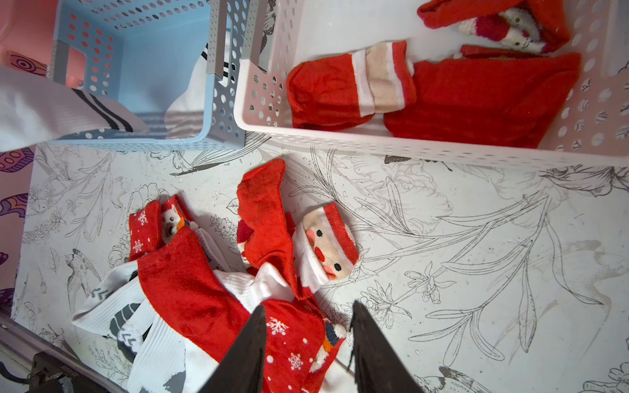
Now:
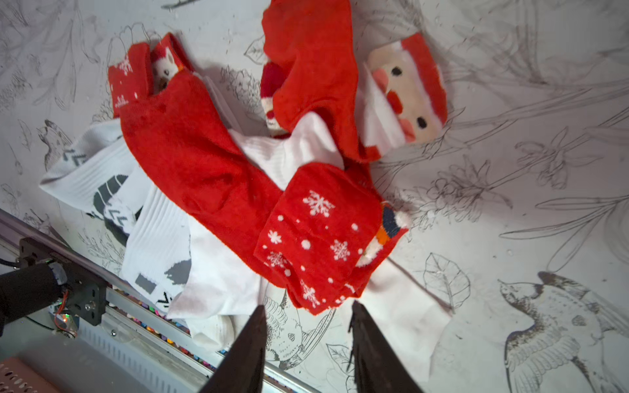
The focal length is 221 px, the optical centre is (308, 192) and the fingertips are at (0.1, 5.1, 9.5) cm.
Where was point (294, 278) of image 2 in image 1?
[265, 385]
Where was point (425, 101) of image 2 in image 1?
[339, 252]
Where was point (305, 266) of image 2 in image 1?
[270, 377]
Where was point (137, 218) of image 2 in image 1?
[144, 339]
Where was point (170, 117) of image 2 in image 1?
[173, 267]
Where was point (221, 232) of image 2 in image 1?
[209, 348]
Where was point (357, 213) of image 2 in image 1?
[306, 329]
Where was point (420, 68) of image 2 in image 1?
[334, 228]
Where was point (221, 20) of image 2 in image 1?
[210, 185]
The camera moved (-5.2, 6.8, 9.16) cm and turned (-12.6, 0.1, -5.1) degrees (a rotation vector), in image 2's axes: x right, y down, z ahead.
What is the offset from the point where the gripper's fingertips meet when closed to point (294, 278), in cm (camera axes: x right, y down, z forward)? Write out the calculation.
Same point in image 1: (265, 385)
Lens distortion: small
With the camera's turn undone = (265, 385) rotated by (12.6, -0.1, 5.1) degrees = (258, 309)
Parallax in x = 258 − 294 = -36 px
Pixels from centre = 258 − 308 = -50 px
Depth = (focal length × move right − pixels from centre × move ahead) / parallax = (221 × (-5.2) − (-50) × 9.16) / (-36) = (-1149.2 − (-458)) / (-36) = -691.2 / (-36) = 19.2 cm
Right of the camera ≈ -1.2 cm
Down from the camera ≈ 6.9 cm
From the fingertips = (right, down, depth) − fingertips = (-1.2, 6.9, 19.2) − (0.1, 5.1, 9.5) = (-1.3, 1.8, 9.7) cm
Is that point where the fingertips would close? no
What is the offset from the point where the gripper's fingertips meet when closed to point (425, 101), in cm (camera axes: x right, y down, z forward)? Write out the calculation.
Same point in image 1: (339, 252)
Lens distortion: small, but non-square pixels can throw off triangulation
Estimated depth ≈ 15.4 cm
Right of the camera ≈ 8.1 cm
Down from the camera ≈ -5.9 cm
From the fingertips = (right, down, depth) − fingertips = (8.1, -5.9, 15.4) − (0.1, 5.1, 9.5) = (8.0, -11.0, 5.9) cm
Is that point where the fingertips would close? no
